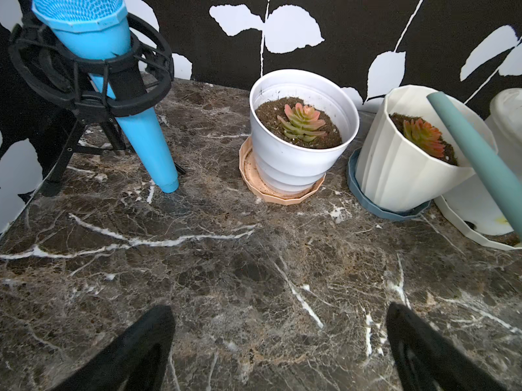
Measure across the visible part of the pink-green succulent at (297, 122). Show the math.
Actual size ≈ 5.3 cm
Opposite edges: (282, 124), (322, 119)
Size in the image = √((322 - 282)² + (124 - 119)²) = 40 px
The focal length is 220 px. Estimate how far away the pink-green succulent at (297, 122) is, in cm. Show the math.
Distance from the camera = focal length · actual size / size in the image = 220 · 5.3 / 40 = 29.1 cm
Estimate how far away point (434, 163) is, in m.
0.232
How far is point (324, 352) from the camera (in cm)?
22.9
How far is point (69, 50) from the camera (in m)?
0.143
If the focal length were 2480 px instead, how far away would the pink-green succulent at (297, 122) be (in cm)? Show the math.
Distance from the camera = focal length · actual size / size in the image = 2480 · 5.3 / 40 = 328.6 cm
